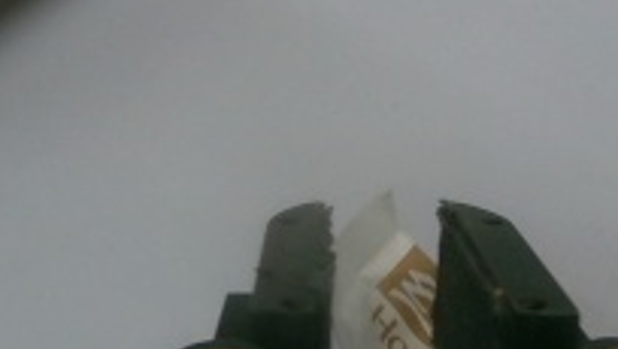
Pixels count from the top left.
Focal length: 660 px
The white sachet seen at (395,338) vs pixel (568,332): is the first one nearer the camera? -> no
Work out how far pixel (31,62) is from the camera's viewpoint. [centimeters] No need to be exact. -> 19 cm from the camera.
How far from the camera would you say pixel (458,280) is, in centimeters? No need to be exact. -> About 9 cm from the camera.
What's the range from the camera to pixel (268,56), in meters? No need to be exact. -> Roughly 0.20 m.
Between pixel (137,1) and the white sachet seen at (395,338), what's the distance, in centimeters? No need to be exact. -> About 15 cm apart.
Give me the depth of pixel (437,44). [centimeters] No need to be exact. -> Somewhere near 20 cm.
